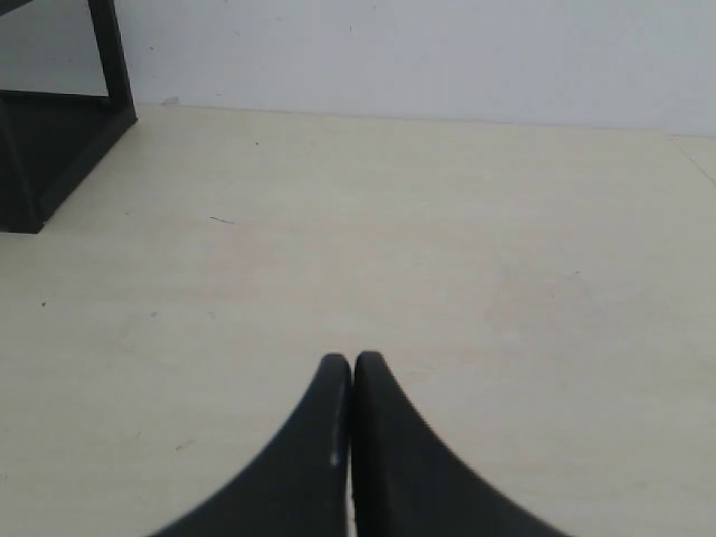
(1) What's the depth of the spot at pixel (606, 224) in this frame? Roughly is fine.
Solution: 19 in
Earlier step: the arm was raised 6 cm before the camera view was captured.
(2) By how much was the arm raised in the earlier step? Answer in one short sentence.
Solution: The arm was raised 6 cm.
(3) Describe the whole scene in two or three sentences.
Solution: A pale, wood-like surface with a few dark marks and faint pinkish patches fills most of the view, with a plain light wall behind it. Part of a black framed object stands at the upper left, and two dark gripper fingers reach in from the bottom.
(4) Quick one: depth of the point at (56, 124)? Roughly is fine.
Solution: 22 in
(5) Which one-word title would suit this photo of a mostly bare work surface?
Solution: Emptiness
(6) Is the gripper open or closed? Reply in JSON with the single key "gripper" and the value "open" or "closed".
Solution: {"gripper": "closed"}
